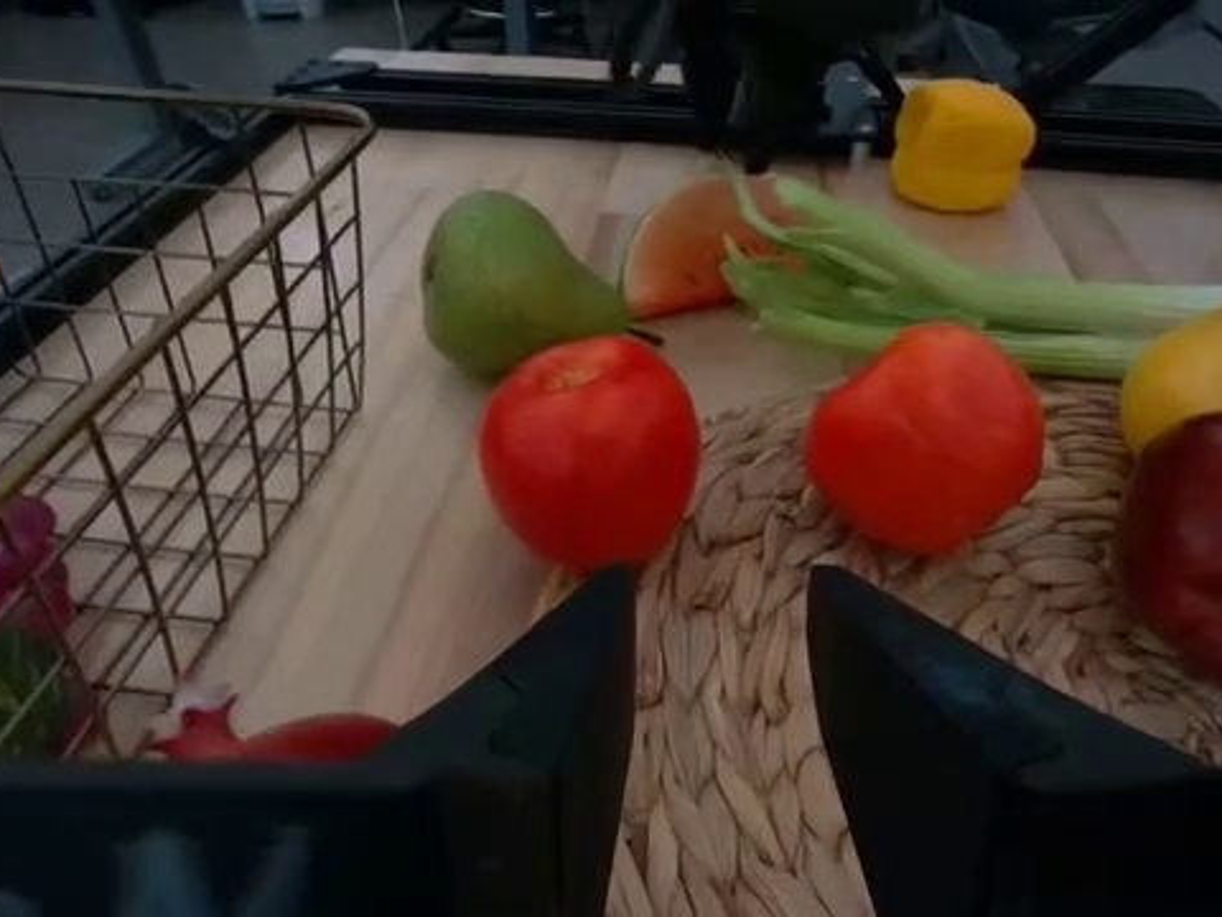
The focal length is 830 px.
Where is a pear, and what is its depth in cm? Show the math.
Location: (515, 301)
Edges: (446, 357), (563, 244)
Span in the image = √((563 − 446)² + (357 − 244)²) = 163 px
Physical span ≈ 7.1 cm
Depth = focal length × physical span / span in the image = 830 × 7.1 / 163 = 36.2 cm
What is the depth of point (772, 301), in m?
0.380
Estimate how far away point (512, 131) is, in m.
0.604
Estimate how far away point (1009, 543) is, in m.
0.297
